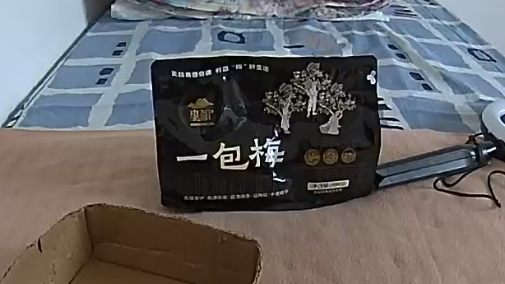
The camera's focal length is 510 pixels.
black snack bag in view	yes
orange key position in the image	no orange key in this image
